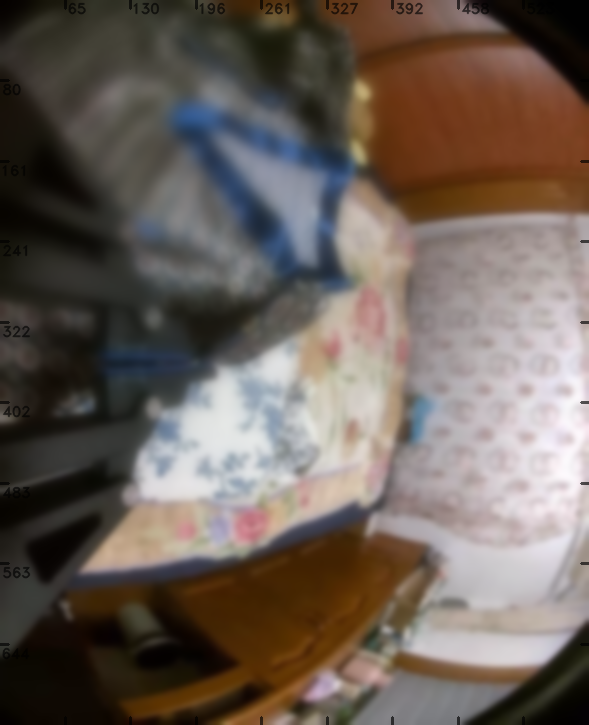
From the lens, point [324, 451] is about 83.8 cm away.
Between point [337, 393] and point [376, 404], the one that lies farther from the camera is point [376, 404].
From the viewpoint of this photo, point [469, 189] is 97.8 cm away.
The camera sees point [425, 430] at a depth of 170.2 cm.
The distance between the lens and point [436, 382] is 173.1 cm.
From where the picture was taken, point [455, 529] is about 133.9 cm away.
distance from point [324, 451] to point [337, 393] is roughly 18.6 cm
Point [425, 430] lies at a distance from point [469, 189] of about 152.5 cm.
